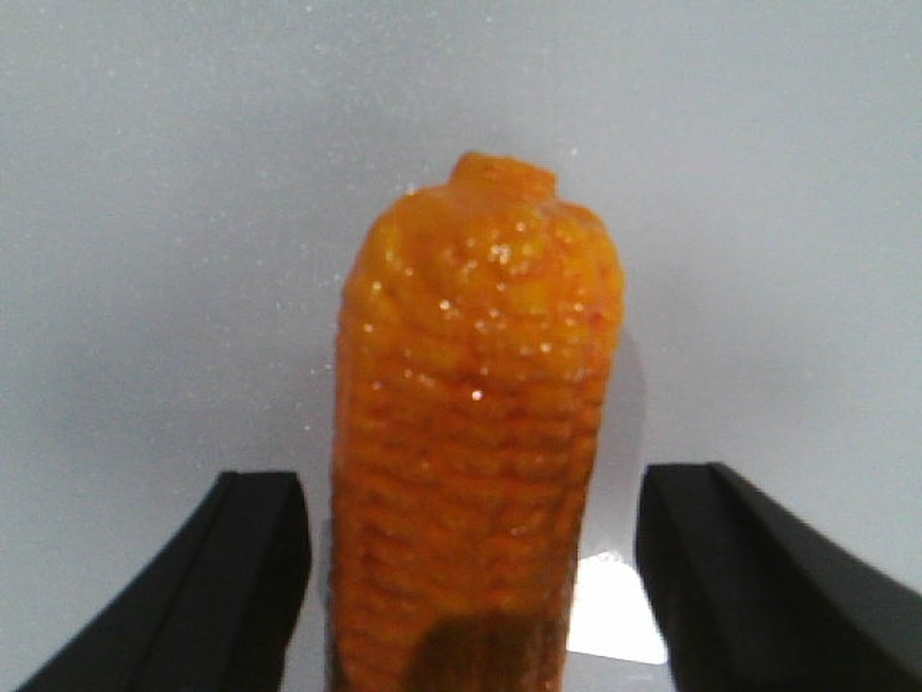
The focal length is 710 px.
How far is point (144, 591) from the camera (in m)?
0.082
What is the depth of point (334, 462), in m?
0.109
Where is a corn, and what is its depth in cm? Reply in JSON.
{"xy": [481, 316], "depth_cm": 9.7}
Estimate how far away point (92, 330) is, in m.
0.147
